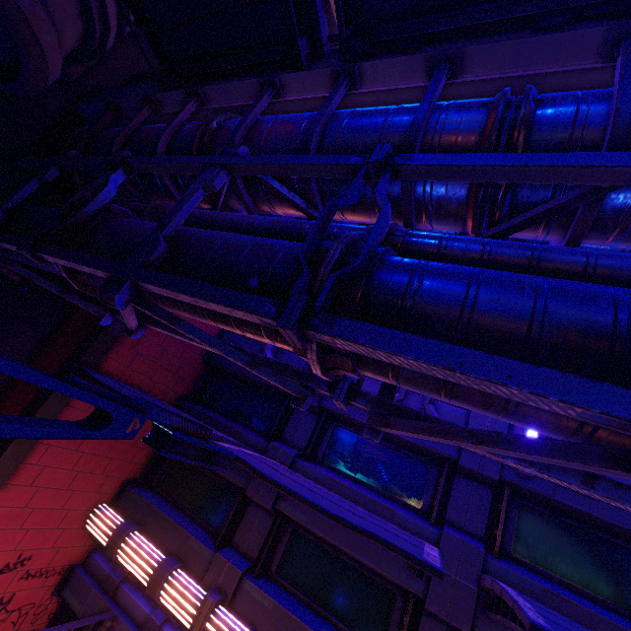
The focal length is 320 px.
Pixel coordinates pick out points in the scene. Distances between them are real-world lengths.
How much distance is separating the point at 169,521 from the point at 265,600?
3623 millimetres

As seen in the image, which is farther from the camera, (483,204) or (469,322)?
(483,204)

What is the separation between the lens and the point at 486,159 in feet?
10.1

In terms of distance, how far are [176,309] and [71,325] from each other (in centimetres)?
709

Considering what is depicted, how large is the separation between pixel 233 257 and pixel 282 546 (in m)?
8.46

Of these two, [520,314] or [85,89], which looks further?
[85,89]

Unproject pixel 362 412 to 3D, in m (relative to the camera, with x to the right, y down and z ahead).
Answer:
(1.39, 2.88, 9.36)

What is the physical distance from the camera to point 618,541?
6.85 metres

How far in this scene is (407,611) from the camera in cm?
696

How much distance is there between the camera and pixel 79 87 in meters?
9.10

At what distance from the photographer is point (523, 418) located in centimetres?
259

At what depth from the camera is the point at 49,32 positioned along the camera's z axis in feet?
20.0

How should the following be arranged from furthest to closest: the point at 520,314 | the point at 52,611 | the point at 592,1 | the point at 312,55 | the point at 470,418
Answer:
the point at 52,611 → the point at 470,418 → the point at 312,55 → the point at 592,1 → the point at 520,314

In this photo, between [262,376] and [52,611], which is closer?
[262,376]

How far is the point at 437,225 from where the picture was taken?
4.65 meters

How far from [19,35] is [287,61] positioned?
4.98 m

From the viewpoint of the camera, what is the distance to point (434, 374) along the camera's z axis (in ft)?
7.47

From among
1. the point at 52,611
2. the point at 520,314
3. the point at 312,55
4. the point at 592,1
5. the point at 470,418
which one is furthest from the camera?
the point at 52,611

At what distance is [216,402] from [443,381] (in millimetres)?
10586

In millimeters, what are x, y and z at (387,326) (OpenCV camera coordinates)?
(657, 103, 2861)

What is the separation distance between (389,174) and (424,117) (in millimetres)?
1106

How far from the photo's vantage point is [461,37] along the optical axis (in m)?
4.32

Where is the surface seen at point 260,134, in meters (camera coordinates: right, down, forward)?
(-0.92, -3.05, 5.32)
